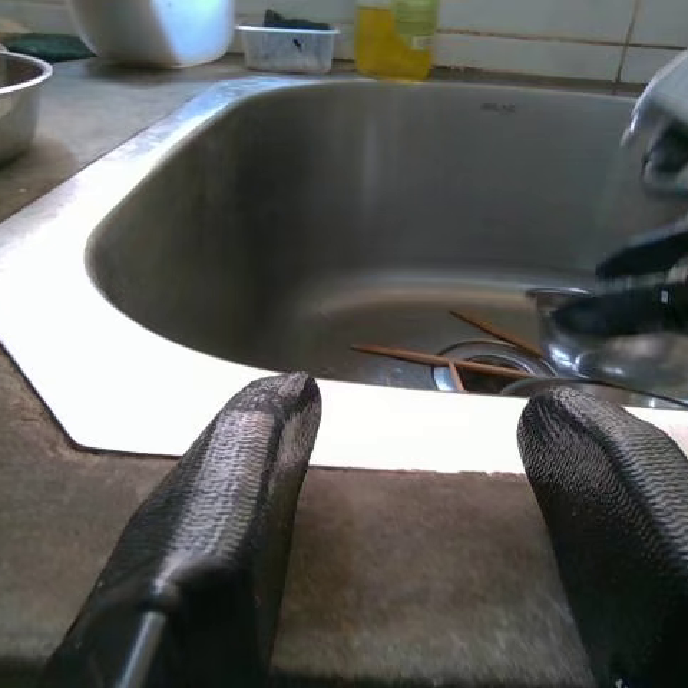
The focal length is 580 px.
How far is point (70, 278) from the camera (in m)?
0.16
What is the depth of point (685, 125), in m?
0.23
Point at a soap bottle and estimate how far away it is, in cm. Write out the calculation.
Pixel: (394, 29)
Opposite edges: (356, 40), (433, 40)
Apparent size = 433 - 356 = 77 px
True size ~ 6.5 cm
Distance from the camera = focal length * true size / apparent size = 580 * 6.5 / 77 = 49.0 cm
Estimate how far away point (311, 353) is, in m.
0.48
